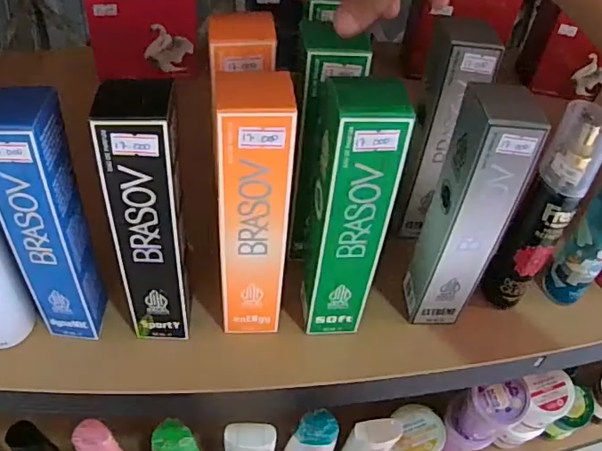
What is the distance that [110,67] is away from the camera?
1.618 ft

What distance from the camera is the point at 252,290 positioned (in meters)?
0.32

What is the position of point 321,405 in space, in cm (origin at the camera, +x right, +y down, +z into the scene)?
(2.4, 18.8, 55.4)

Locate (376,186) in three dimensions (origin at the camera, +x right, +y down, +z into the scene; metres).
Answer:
(0.037, -0.019, 0.270)

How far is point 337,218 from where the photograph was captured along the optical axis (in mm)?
284

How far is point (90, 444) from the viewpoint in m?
0.51

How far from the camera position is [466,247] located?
31.4 centimetres

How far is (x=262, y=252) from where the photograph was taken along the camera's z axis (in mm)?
302

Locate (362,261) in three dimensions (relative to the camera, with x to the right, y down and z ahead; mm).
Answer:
(36, 21, 316)

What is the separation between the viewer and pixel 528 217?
0.34m

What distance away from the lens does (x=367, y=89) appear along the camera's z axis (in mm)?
241

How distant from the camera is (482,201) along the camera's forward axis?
0.940 ft
